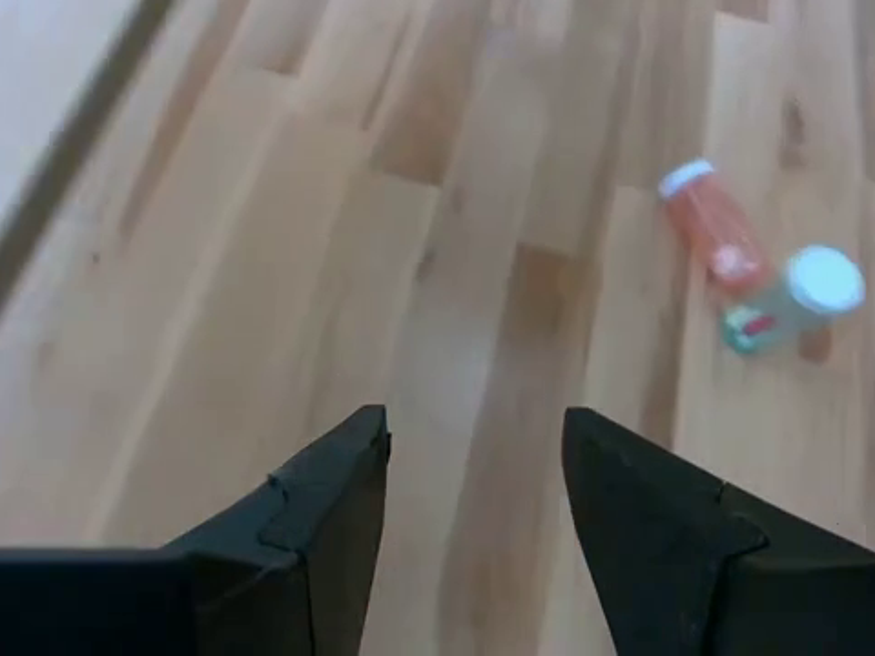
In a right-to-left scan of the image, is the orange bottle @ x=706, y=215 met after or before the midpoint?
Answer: before
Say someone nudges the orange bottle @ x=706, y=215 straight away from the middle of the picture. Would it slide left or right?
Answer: right
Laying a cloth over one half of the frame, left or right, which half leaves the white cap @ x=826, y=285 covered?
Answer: right
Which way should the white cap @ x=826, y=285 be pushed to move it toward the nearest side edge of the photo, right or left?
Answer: right
